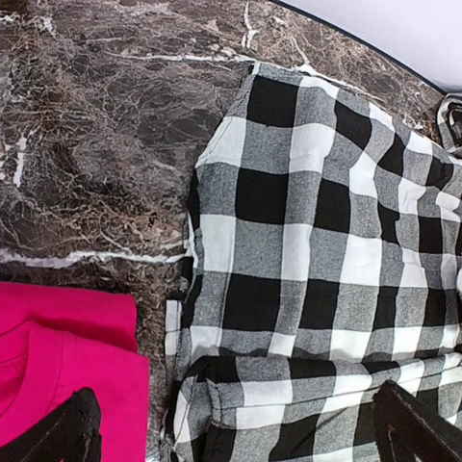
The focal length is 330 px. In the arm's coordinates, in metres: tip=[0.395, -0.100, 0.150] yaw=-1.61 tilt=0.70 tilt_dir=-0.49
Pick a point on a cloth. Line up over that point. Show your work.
Cloth: at (342, 233)
Going straight down, the gripper lands at: (171, 348)
Error right in the picture ≈ 0.132 m
Error up in the picture ≈ 0.082 m
Picture right, in the arm's axes = (cos(yaw), sin(yaw)) = (cos(-1.61), sin(-1.61)) = (-0.039, -0.999)
Picture up, in the arm's axes = (-sin(yaw), cos(yaw)) = (0.999, -0.039)
Move = error right · picture right + error up · picture up = 0.132 · (-0.039, -0.999) + 0.082 · (0.999, -0.039) = (0.077, -0.135) m
Goal = tip + move = (0.395, -0.100) + (0.077, -0.135) = (0.472, -0.235) m
Distance to move = √(0.077² + (-0.135)²) = 0.155 m
Lined up to begin with (within 0.02 m)? 0.155 ≥ 0.02, so no
